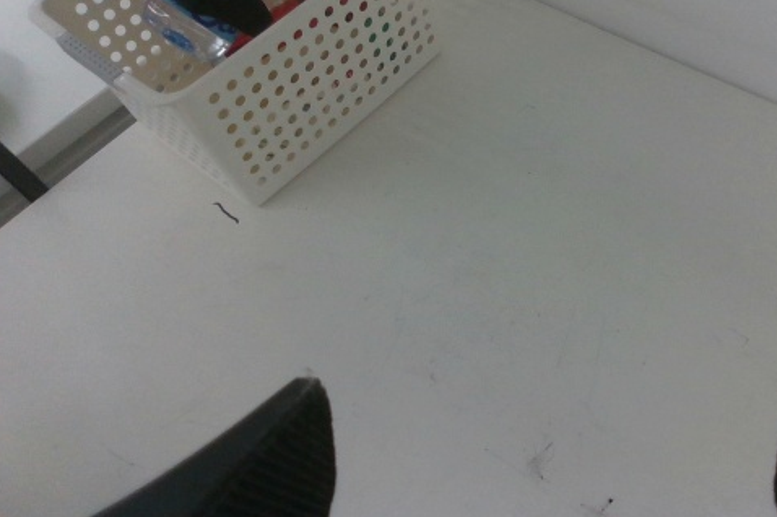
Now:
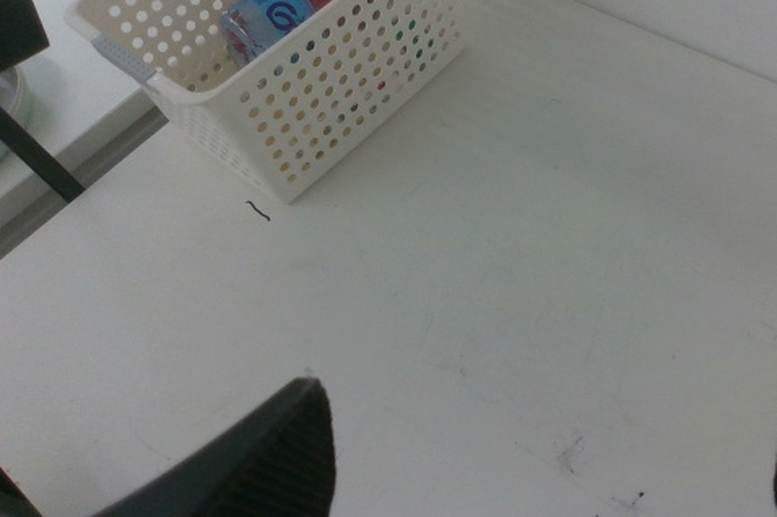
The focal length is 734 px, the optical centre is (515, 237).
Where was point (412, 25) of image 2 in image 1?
[385, 27]
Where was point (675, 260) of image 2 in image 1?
[646, 267]
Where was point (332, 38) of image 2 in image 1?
[304, 39]
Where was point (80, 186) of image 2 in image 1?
[44, 185]
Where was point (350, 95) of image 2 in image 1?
[322, 97]
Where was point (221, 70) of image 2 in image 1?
[191, 70]
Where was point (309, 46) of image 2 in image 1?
[280, 47]
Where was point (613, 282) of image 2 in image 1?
[585, 287]
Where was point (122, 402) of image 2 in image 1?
[84, 407]
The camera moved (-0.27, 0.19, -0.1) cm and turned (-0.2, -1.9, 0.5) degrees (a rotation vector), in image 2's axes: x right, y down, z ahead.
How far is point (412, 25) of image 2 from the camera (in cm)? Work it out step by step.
In image 1: (385, 27)
Lens distortion: small
Corrected for the turn = (385, 27) rotated by (0.2, 1.9, -0.5) degrees = (408, 26)
Parallax in x = 408 − 412 = -4 px, too small to triangulate
Depth ≈ 61.9 cm
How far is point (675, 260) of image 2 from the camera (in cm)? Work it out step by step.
In image 1: (646, 267)
Lens distortion: small
Corrected for the turn = (646, 267) rotated by (0.2, 1.9, -0.5) degrees = (672, 263)
Parallax in x = 672 − 675 = -3 px, too small to triangulate
Depth ≈ 55.3 cm
